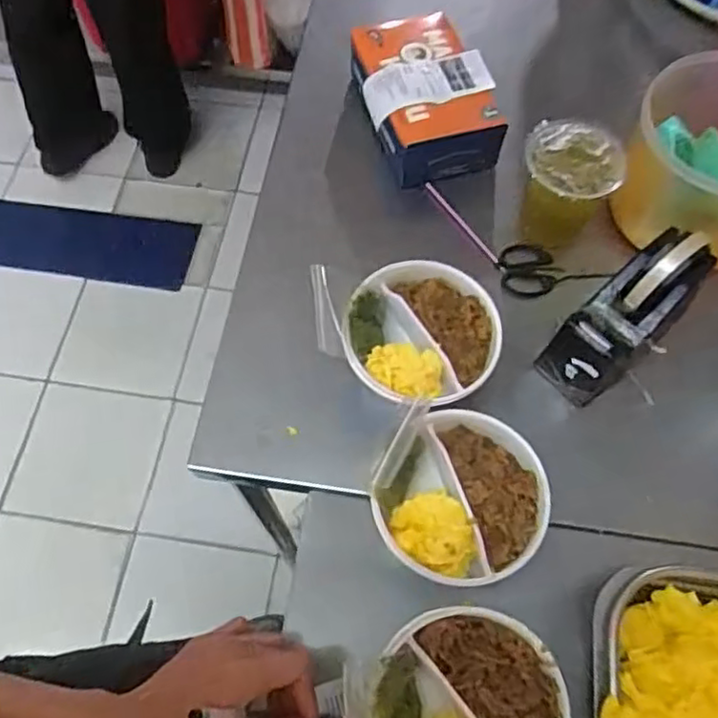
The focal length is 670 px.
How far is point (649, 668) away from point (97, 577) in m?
1.199

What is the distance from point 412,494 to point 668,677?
20.4 centimetres

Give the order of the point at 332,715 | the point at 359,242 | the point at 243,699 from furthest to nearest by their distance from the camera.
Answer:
the point at 359,242, the point at 332,715, the point at 243,699

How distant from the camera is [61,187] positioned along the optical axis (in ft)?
5.878

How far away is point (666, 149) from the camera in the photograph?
1.875ft

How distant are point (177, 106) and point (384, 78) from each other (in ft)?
4.651

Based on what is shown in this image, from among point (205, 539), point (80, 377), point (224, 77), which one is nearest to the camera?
point (205, 539)

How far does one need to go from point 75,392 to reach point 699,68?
1.385 meters

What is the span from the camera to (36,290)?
1.664 metres

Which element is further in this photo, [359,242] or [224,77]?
[224,77]

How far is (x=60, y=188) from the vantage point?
1790mm

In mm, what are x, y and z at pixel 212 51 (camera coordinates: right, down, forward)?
(-412, -865, 1873)

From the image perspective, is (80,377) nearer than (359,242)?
No

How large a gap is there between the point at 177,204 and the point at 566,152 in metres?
1.359

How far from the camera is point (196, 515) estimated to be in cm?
142.0

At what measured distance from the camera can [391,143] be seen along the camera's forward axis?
678mm

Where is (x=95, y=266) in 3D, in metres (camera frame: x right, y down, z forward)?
(-0.665, -0.233, 1.687)

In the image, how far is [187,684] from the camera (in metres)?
0.427

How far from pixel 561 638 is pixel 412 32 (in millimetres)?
628

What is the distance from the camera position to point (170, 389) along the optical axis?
153.7cm

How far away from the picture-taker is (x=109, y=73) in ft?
6.187

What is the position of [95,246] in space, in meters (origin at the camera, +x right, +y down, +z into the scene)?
(-0.673, -0.287, 1.706)

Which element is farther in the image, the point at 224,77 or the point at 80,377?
the point at 224,77
